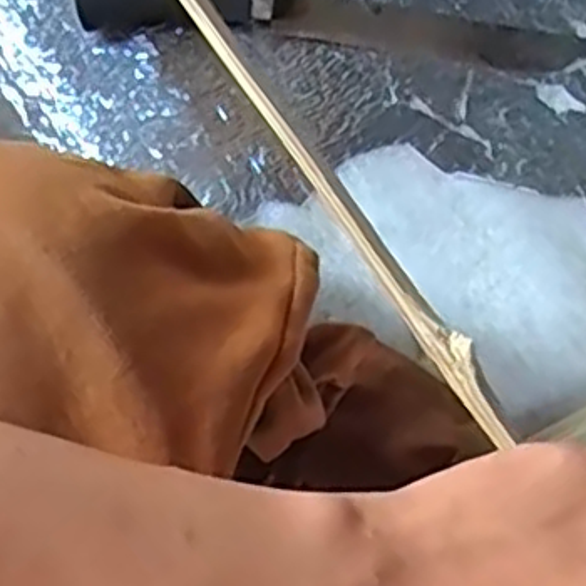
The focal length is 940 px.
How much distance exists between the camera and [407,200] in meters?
0.514

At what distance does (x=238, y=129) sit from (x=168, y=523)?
31.8 cm

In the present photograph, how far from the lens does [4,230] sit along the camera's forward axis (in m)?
0.307

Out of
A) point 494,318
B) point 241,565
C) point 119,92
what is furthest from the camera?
point 119,92

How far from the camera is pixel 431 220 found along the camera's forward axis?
513 millimetres

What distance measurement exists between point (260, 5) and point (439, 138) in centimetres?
13.0

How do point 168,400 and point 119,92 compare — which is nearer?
point 168,400

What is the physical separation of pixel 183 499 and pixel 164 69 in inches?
13.76

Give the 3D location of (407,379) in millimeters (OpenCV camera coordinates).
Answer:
(59, 45, 484)

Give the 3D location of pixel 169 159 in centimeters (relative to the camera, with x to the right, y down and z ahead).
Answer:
(-6.8, -7.4, 52.6)

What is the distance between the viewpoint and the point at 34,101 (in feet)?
1.845

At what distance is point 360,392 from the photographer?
492 mm

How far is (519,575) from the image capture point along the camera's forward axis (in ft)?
0.810

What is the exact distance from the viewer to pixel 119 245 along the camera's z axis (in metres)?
0.319

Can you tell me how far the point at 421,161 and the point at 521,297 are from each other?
9.3 cm

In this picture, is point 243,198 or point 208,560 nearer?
point 208,560

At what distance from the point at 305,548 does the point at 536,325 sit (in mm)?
280

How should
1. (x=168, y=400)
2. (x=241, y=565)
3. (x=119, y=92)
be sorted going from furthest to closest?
(x=119, y=92), (x=168, y=400), (x=241, y=565)

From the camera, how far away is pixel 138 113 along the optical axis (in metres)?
0.545

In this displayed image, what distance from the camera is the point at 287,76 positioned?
1.792 ft

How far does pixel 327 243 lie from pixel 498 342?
10.6 cm

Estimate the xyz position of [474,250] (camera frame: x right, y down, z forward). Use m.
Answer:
(0.098, -0.023, 0.508)

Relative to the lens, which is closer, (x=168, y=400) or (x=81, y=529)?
(x=81, y=529)
